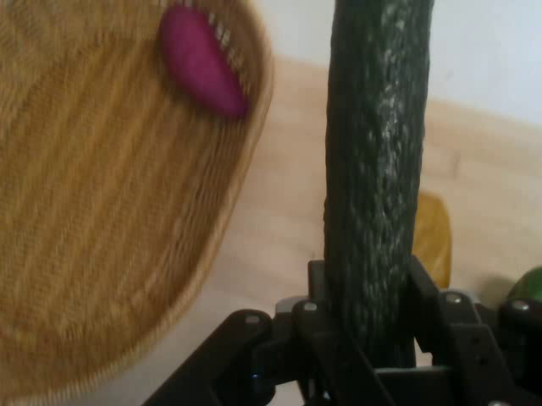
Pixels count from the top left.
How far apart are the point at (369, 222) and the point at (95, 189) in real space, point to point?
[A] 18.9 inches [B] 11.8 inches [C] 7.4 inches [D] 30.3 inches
[B] 11.8 inches
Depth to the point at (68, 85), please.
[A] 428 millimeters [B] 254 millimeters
[A] 428 millimeters
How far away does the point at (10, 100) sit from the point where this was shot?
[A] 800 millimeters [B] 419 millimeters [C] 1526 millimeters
[B] 419 millimeters
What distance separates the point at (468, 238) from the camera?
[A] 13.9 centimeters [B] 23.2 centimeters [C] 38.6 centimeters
[C] 38.6 centimeters
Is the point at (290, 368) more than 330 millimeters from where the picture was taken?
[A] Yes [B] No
[B] No
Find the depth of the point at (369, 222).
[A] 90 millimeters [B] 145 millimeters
[B] 145 millimeters
